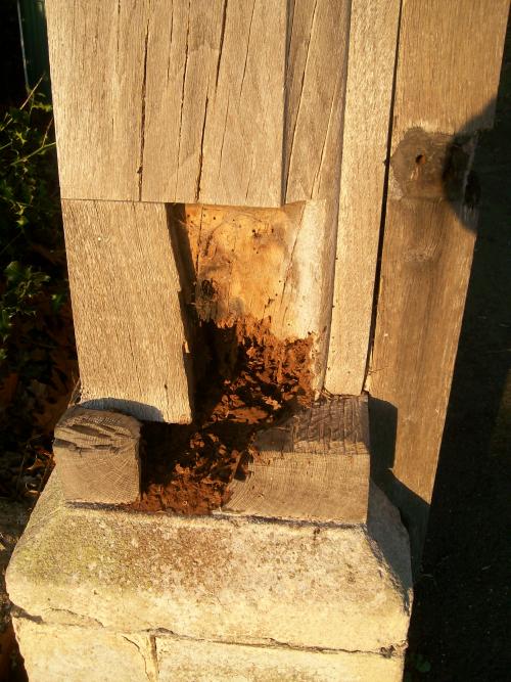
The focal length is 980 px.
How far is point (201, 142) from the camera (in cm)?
82.4
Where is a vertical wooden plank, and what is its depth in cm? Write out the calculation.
Location: (128, 310)
Endpoints: (105, 201), (148, 418)
Size in the image = √((148 − 105)² + (418 − 201)²) = 221 px
Actual size ≈ 20.5 cm
Distance = focal length × actual size ÷ size in the image = 980 × 20.5 ÷ 221 = 90.9 cm
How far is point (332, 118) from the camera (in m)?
0.84
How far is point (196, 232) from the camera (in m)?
0.91
